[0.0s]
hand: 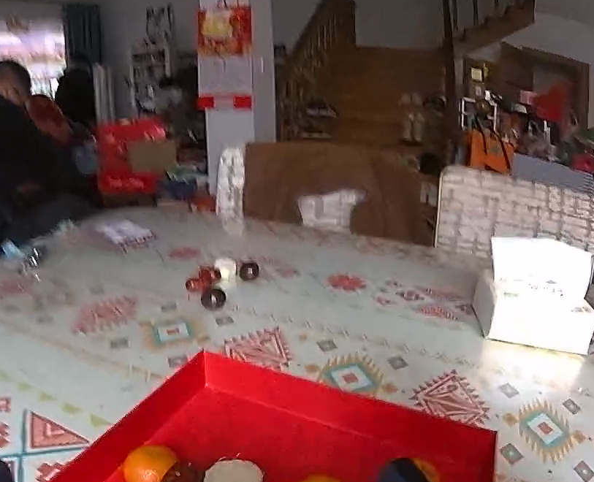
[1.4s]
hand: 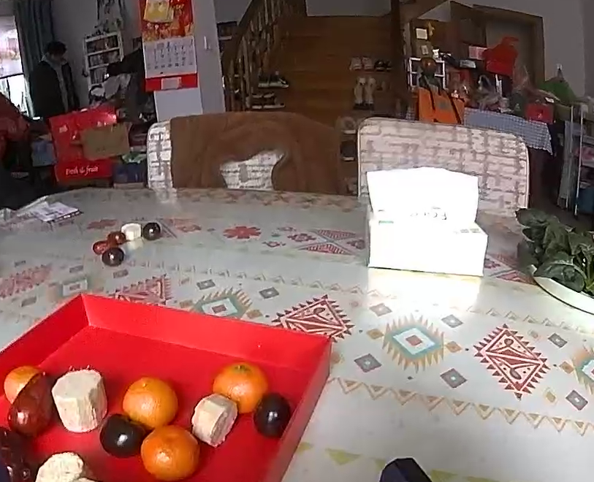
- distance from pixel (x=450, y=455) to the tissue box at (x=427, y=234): 28 centimetres.
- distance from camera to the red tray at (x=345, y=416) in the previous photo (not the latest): 30 centimetres.
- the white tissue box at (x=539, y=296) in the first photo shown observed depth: 44 centimetres.
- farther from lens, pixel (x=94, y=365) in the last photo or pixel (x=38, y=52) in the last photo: Pixel (x=38, y=52) in the last photo.
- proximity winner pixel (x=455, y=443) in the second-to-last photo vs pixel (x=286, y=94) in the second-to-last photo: Pixel (x=455, y=443) in the second-to-last photo.
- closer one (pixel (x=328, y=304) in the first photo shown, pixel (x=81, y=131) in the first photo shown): Pixel (x=328, y=304) in the first photo shown.
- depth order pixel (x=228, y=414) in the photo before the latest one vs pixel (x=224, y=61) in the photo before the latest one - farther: Pixel (x=224, y=61) in the photo before the latest one.
